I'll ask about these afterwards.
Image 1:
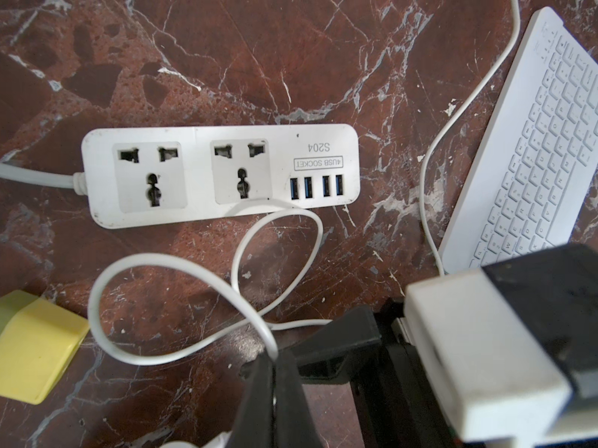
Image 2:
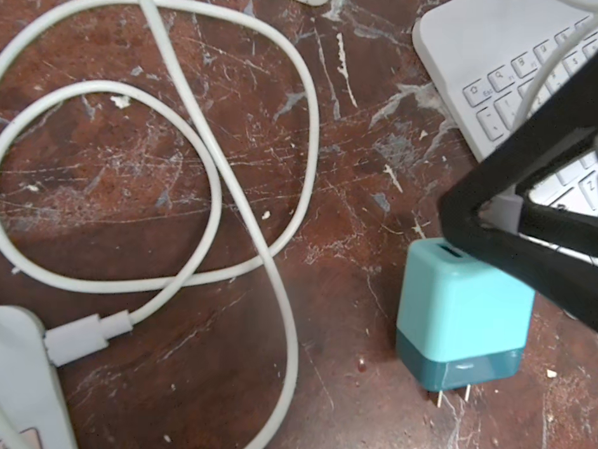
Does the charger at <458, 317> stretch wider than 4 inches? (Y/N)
N.
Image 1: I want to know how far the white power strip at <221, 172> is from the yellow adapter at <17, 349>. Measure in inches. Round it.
5 inches.
